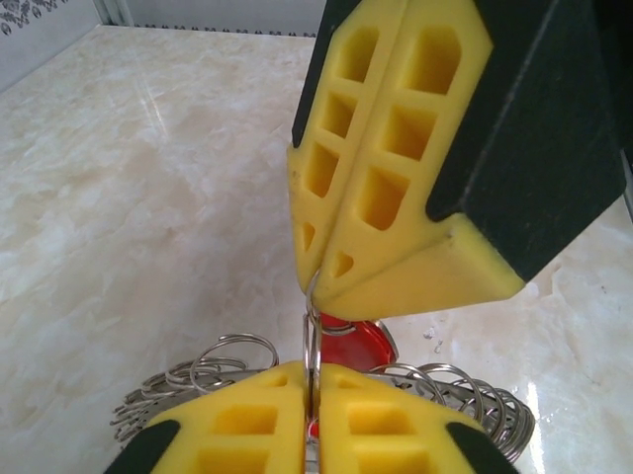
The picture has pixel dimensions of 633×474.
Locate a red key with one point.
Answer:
(362,345)

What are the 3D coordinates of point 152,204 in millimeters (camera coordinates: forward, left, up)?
(348, 141, 32)

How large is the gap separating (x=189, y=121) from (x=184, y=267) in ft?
0.67

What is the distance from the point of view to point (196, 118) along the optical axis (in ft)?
1.43

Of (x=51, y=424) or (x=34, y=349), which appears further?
(x=34, y=349)

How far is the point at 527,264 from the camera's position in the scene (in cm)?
7.2

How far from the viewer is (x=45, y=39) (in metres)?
0.58

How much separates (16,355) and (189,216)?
0.513 ft

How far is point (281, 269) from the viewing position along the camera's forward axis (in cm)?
29.4

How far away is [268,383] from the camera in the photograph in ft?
0.26

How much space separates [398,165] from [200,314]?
235 mm

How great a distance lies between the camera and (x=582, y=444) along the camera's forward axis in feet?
0.68

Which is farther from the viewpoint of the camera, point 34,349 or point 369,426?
point 34,349

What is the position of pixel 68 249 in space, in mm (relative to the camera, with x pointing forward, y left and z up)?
(320, 200, -8)

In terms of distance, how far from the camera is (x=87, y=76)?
51.7 cm

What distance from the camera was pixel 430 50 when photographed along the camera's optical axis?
0.212 ft

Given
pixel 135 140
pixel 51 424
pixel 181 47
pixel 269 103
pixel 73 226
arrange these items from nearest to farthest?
pixel 51 424 → pixel 73 226 → pixel 135 140 → pixel 269 103 → pixel 181 47

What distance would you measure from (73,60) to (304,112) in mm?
615
